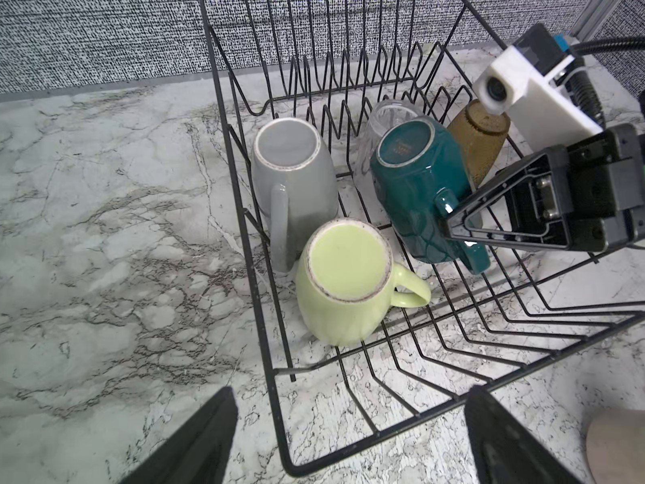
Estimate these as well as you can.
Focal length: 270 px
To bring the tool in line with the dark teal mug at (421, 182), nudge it right.
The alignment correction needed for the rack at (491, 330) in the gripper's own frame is 16cm right and 12cm down.
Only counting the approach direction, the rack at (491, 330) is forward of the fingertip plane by 16cm.
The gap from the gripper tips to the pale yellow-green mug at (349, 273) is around 8cm.
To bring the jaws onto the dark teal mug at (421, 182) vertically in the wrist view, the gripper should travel 4cm up.
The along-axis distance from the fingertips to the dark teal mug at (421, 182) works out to 13cm.
